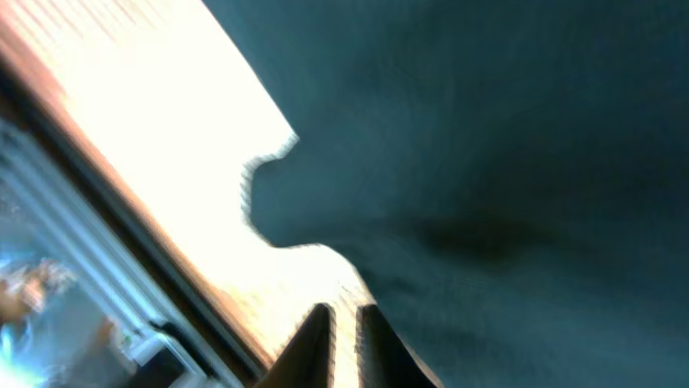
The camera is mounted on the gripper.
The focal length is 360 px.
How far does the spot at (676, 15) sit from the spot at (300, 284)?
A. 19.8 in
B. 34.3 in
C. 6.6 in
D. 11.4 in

C

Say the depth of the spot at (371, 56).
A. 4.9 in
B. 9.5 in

A

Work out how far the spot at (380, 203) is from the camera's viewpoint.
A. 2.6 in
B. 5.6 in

B

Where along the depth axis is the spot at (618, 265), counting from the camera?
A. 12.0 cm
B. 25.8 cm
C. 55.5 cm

A

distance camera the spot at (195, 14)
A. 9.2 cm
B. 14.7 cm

B

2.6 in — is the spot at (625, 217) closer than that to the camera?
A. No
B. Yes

A

